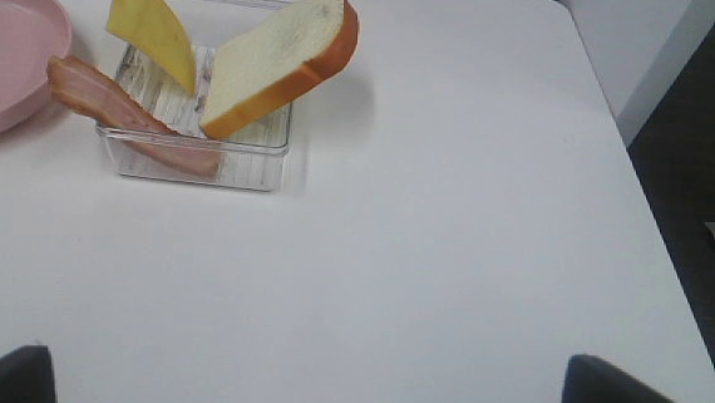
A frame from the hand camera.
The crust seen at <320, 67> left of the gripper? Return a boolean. false
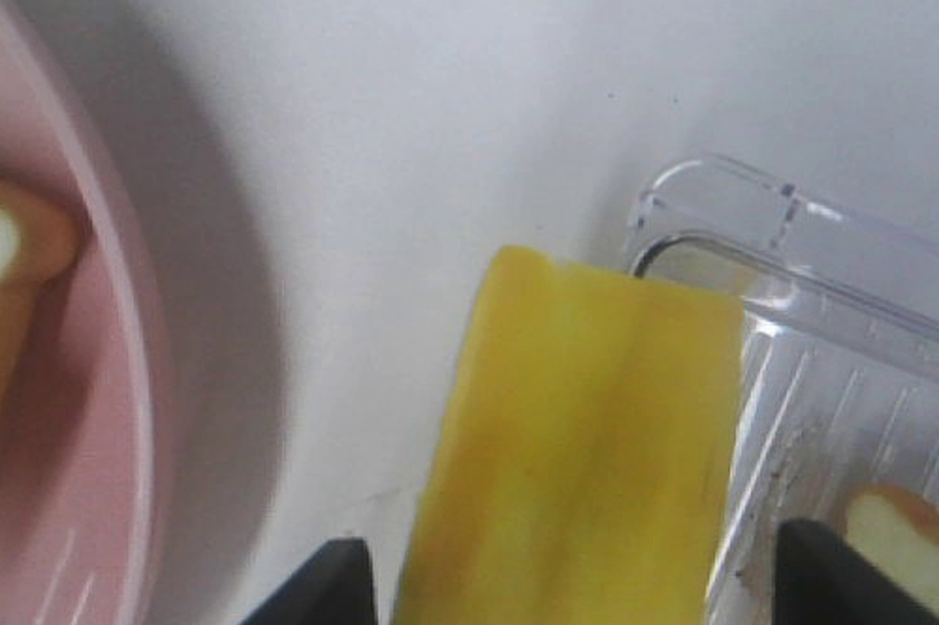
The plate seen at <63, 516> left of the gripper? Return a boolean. true
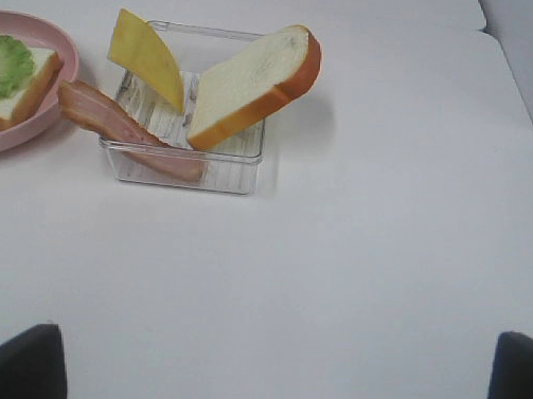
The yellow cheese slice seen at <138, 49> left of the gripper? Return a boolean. true
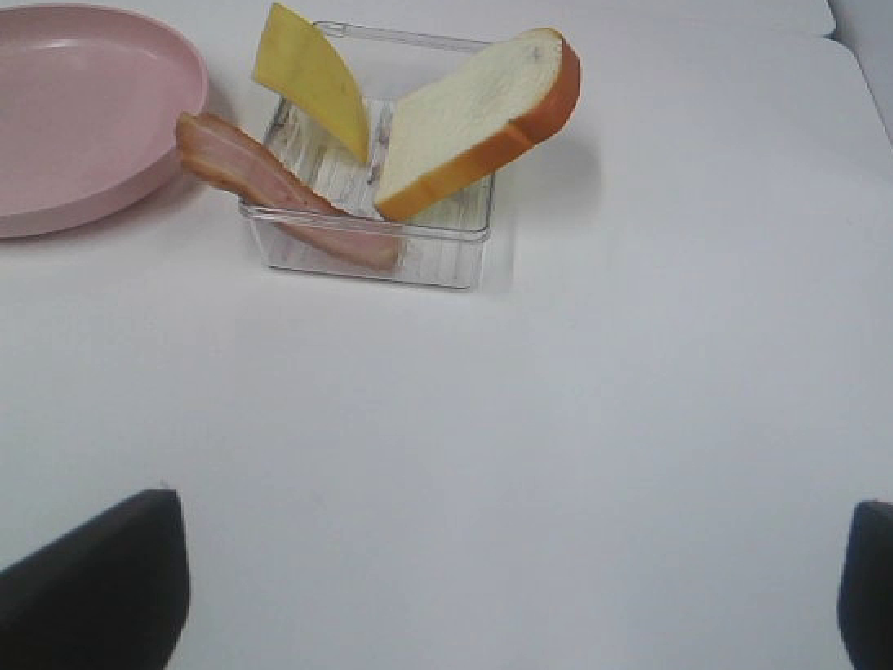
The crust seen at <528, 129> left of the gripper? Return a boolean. false
